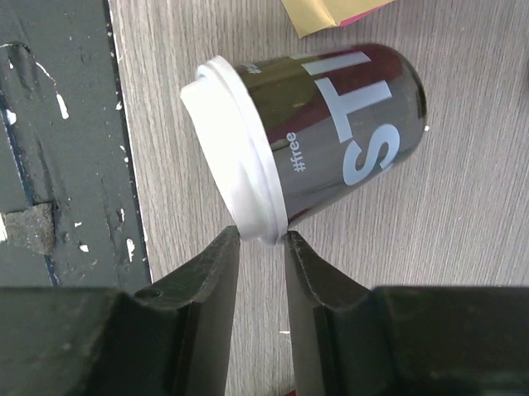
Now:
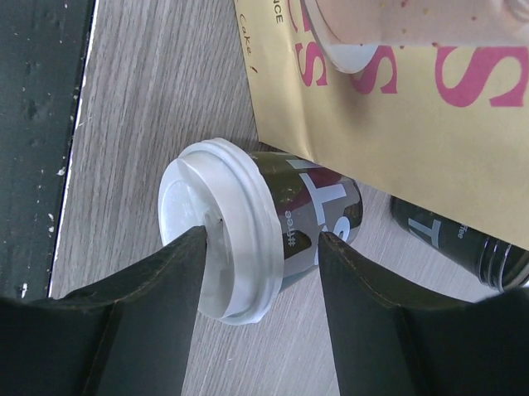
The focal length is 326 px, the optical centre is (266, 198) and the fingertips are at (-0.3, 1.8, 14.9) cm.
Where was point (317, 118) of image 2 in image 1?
out of view
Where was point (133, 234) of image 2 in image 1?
[195, 156]
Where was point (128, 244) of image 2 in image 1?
[192, 167]
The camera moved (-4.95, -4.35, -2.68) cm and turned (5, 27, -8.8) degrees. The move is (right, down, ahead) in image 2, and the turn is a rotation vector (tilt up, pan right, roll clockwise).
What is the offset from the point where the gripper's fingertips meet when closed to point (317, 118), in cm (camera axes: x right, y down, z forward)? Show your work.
In image 1: out of view, so can't triangulate
Depth ≈ 14.4 cm
Right of the camera = (x - centre x) × depth / focal length = (317 - 266) × 14.4 / 326 = 2.3 cm
Down from the camera = (y - centre y) × depth / focal length = (118 - 198) × 14.4 / 326 = -3.5 cm
From the fingertips = (right, down, depth) - fingertips = (2.3, -3.5, 14.4) - (-0.3, 1.8, 14.9) = (2.6, -5.3, -0.5) cm
Would closing now pinch that exact spot? no
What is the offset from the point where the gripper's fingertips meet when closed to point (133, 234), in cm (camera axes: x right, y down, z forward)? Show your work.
In image 1: (195, 156)
Lens distortion: small
Without the rotation = (195, 156) rotated by (-5, -27, 8.8) degrees = (10, 151)
Parallax in x = 10 - 133 = -123 px
Pixels from centre = 10 - 266 = -256 px
Depth = (focal length × move right - pixels from centre × move ahead) / parallax = (326 × (-4.95) - (-256) × (-2.68)) / (-123) = (-1613.7 - 686.08) / (-123) = -2299.78 / (-123) = 18.7 cm
Right of the camera = (x - centre x) × depth / focal length = (133 - 266) × 18.7 / 326 = -7.6 cm
Down from the camera = (y - centre y) × depth / focal length = (234 - 198) × 18.7 / 326 = 2.1 cm
From the fingertips = (right, down, depth) - fingertips = (-7.6, 2.1, 18.7) - (-0.3, 1.8, 14.9) = (-7.3, 0.3, 3.8) cm
Would closing now pinch that exact spot? no
